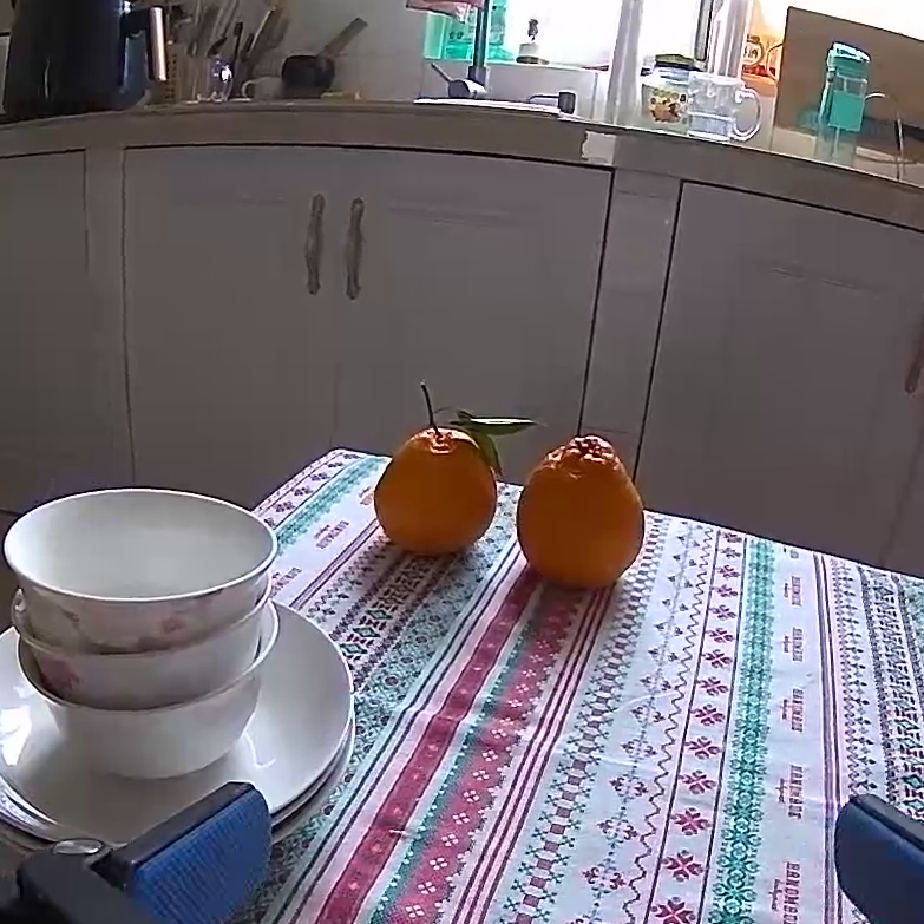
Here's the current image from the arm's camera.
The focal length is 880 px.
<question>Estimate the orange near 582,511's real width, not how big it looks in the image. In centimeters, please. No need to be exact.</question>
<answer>8 centimeters</answer>
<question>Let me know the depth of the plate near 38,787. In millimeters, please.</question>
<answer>316 millimeters</answer>
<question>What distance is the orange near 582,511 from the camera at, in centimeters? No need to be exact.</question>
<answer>53 centimeters</answer>
